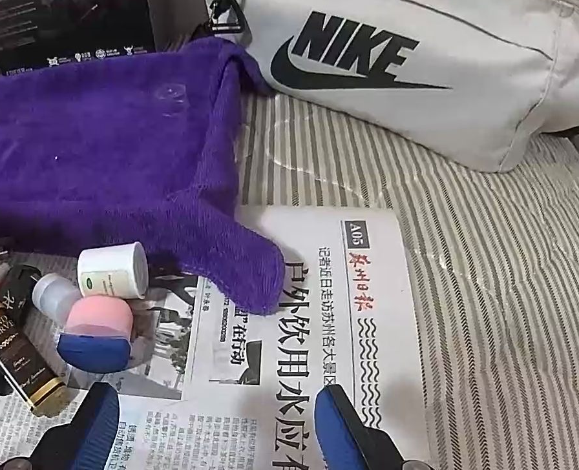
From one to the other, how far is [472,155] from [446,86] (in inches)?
2.45

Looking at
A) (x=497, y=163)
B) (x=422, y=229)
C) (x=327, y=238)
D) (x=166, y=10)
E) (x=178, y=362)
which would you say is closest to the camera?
(x=178, y=362)

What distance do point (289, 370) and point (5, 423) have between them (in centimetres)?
14.7

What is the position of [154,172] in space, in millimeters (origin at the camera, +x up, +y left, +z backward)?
(45, 92, -261)

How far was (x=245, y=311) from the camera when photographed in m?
0.199

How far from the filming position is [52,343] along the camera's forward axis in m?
0.178

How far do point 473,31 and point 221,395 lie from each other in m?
0.277

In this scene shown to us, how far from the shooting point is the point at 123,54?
38.8 centimetres

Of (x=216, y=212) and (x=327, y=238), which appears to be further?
(x=327, y=238)

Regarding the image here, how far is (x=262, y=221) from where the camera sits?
0.237 metres

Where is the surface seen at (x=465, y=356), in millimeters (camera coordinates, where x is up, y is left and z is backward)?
(-61, -97, -192)

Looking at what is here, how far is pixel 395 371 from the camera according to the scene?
7.09 inches

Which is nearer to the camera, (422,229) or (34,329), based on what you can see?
(34,329)

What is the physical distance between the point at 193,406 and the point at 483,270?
0.190 m

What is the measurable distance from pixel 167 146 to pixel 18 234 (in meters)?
0.125

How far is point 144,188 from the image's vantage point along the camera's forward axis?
0.251 metres

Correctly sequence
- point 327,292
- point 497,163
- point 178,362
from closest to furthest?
point 178,362, point 327,292, point 497,163

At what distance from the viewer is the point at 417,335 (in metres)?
0.192

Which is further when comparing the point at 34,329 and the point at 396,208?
the point at 396,208

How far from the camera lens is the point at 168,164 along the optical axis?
0.267 metres

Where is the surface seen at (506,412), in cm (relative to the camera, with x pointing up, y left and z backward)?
(-8.6, -11.9, -17.1)

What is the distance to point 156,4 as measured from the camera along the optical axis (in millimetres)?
375

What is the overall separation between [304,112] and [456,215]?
0.153m
